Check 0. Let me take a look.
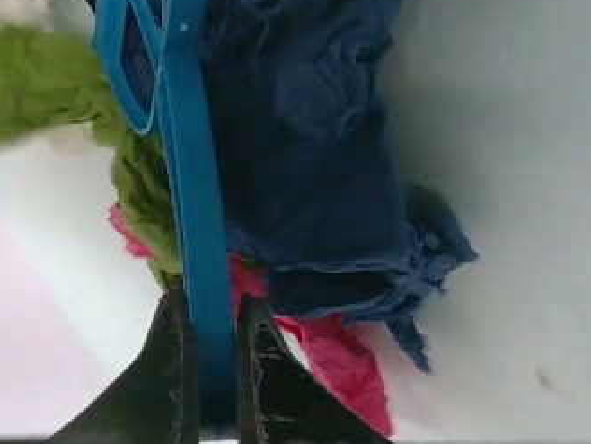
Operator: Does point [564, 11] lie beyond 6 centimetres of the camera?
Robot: Yes.
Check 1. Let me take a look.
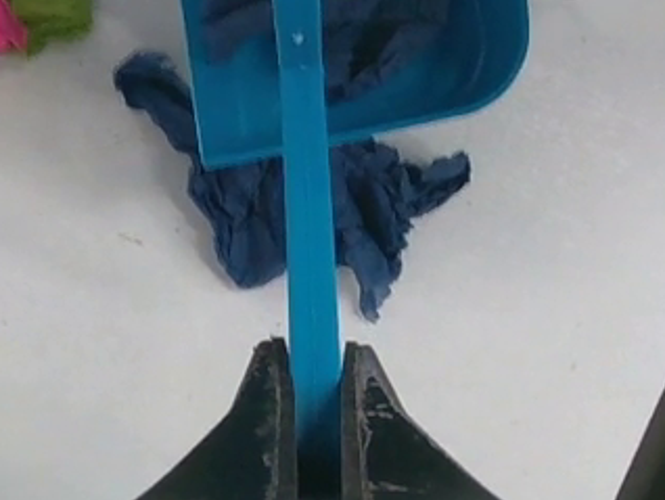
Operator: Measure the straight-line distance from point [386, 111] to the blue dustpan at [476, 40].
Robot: My estimate is 4.1 centimetres.
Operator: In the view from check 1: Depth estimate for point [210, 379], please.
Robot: 33.3 centimetres, roughly.
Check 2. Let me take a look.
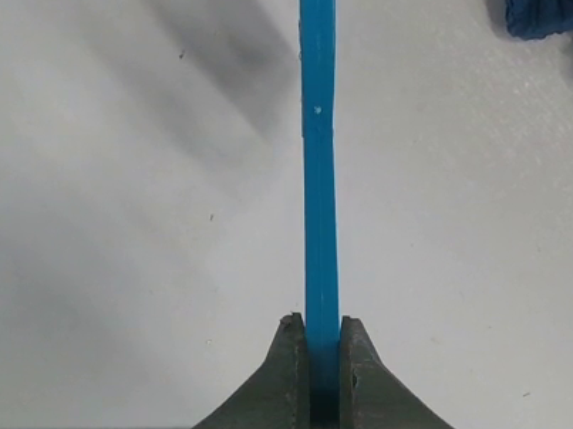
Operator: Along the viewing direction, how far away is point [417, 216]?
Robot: About 26.1 centimetres.
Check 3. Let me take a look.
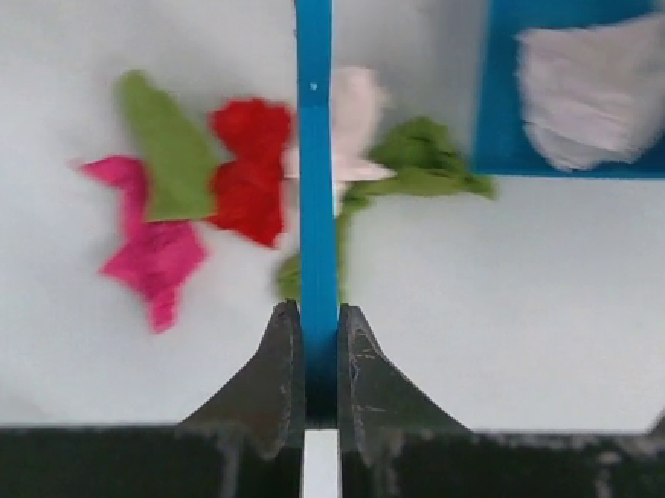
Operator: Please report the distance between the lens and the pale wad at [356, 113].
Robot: The pale wad at [356, 113] sits about 32.5 centimetres away.
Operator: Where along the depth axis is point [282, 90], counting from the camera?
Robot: I'd say 33.6 centimetres.
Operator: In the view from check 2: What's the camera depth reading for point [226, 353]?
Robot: Somewhere near 27.2 centimetres.
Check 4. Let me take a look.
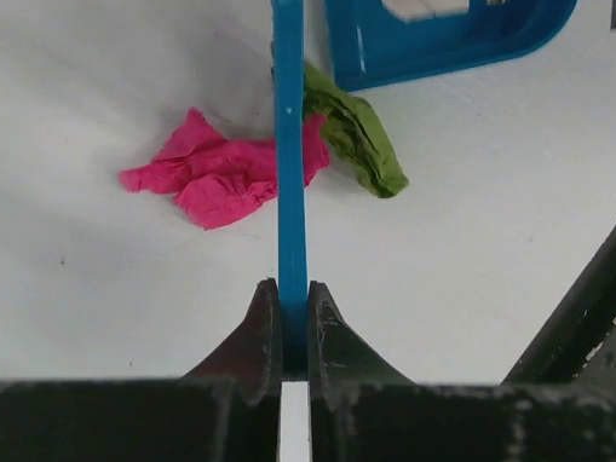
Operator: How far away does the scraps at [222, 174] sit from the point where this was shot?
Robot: Looks like 25.1 centimetres.
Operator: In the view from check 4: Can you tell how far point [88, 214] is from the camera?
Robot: 25.2 centimetres from the camera.
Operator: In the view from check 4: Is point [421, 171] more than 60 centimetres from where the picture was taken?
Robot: No.
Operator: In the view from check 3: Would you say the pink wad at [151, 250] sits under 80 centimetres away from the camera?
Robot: Yes.
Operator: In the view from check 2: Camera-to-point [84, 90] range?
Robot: 25.0 centimetres from the camera.
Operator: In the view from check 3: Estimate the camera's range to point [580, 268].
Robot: The depth is 34.1 centimetres.
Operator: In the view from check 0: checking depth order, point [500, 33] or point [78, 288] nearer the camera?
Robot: It's point [500, 33].
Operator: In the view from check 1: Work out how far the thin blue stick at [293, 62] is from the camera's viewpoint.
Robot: Roughly 13.6 centimetres from the viewpoint.
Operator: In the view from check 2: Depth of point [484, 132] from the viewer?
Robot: Somewhere near 25.4 centimetres.
